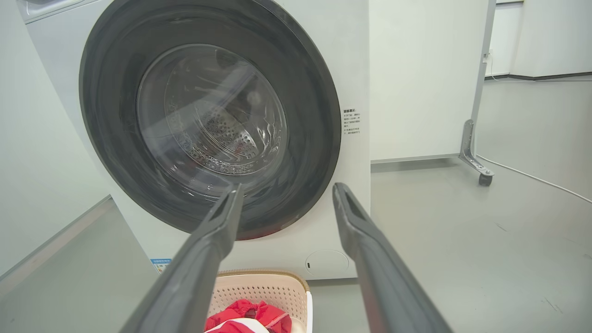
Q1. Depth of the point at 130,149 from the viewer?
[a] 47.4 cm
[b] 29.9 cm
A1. [a]

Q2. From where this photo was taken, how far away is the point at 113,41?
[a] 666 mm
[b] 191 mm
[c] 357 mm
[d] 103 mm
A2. [c]

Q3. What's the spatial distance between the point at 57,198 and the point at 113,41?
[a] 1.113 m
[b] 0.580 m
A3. [a]

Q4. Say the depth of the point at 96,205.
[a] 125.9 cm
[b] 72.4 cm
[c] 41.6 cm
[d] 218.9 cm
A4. [a]

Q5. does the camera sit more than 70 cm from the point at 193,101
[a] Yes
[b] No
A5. [b]

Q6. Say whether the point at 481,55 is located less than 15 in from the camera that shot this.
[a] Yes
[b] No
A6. [b]

